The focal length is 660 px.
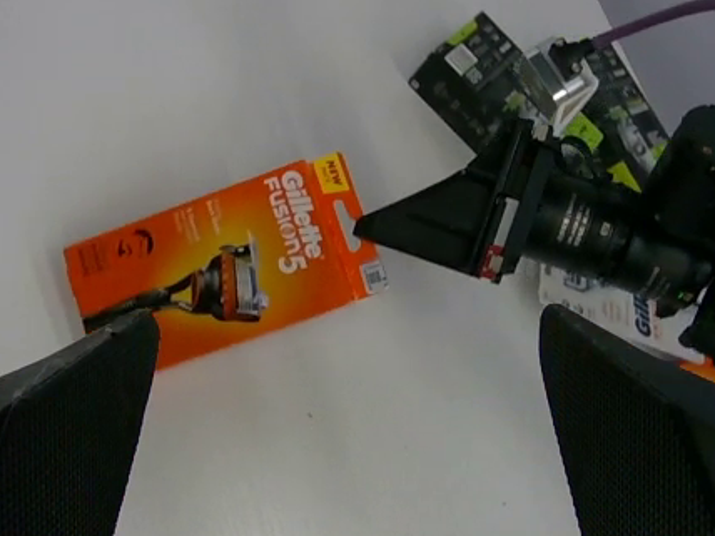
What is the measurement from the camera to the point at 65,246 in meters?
0.461

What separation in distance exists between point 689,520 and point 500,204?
1.008 feet

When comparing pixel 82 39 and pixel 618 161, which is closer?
pixel 82 39

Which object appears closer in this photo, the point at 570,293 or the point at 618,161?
the point at 570,293

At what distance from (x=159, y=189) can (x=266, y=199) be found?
0.417 ft

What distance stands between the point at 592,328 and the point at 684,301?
0.293 meters

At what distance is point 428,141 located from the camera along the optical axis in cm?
63.8

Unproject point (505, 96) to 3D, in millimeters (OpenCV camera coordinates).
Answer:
(143, -166, 626)

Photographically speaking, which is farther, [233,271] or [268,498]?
[268,498]

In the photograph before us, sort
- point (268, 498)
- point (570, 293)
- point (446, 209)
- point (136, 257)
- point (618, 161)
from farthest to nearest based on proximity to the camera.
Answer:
point (618, 161)
point (570, 293)
point (268, 498)
point (136, 257)
point (446, 209)

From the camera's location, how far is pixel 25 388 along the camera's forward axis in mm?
96

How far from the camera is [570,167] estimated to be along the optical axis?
395 millimetres

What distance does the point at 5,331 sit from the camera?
42.7cm

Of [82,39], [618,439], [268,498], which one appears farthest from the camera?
[82,39]

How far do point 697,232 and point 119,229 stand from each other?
351mm

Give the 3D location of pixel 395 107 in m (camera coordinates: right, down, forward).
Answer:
(0.037, -0.157, 0.635)

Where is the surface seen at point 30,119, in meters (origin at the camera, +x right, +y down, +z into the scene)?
(-0.245, -0.112, 0.481)

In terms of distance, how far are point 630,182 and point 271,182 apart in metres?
0.413

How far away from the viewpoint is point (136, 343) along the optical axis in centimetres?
13.5

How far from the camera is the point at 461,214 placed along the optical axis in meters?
0.402

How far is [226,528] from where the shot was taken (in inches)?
17.49

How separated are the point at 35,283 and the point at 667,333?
571 millimetres

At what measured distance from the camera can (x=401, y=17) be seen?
68.3 cm
